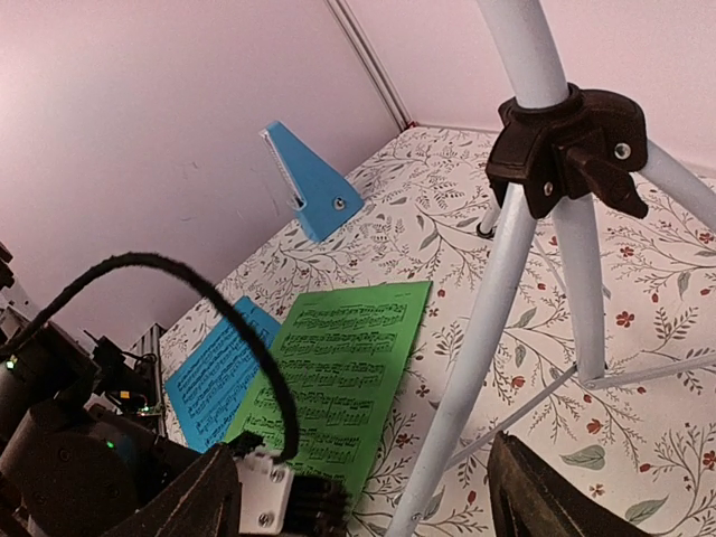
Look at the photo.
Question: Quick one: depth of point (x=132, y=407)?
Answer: 51.9 centimeters

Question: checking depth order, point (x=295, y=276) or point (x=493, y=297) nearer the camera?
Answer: point (x=493, y=297)

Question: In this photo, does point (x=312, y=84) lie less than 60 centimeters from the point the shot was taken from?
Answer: no

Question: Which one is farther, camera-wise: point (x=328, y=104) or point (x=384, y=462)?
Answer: point (x=328, y=104)

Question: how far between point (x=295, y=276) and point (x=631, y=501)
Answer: 52.0 centimeters

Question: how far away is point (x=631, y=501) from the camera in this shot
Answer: 17.5 centimeters

